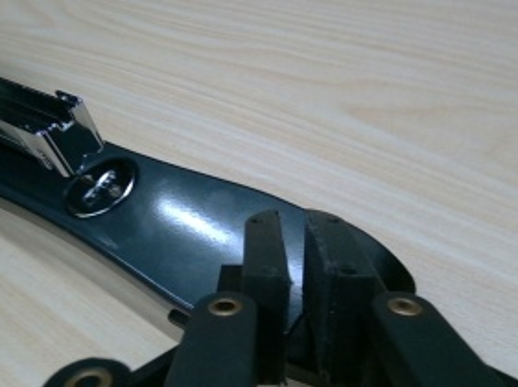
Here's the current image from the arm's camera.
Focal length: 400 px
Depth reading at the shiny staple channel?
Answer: 13.0 cm
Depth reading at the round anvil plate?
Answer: 13.5 cm
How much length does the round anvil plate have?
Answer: 2.5 cm
